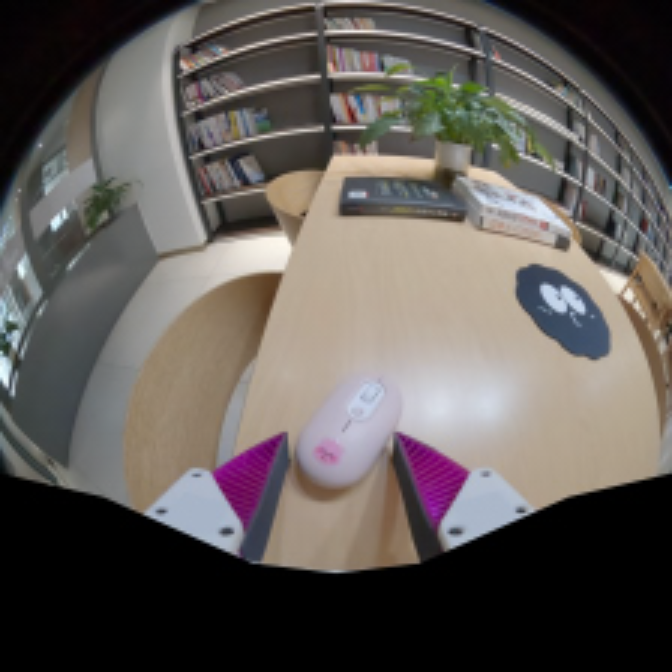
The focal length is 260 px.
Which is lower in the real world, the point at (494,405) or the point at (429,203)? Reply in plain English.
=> Of the point at (494,405) and the point at (429,203), the point at (494,405) is lower.
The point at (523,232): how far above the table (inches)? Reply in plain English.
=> The point at (523,232) is 0.6 inches above the table.
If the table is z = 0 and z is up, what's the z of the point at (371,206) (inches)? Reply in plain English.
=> The point at (371,206) is 0.9 inches above the table.
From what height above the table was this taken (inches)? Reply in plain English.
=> The lens's height over the table is 8.5 inches.
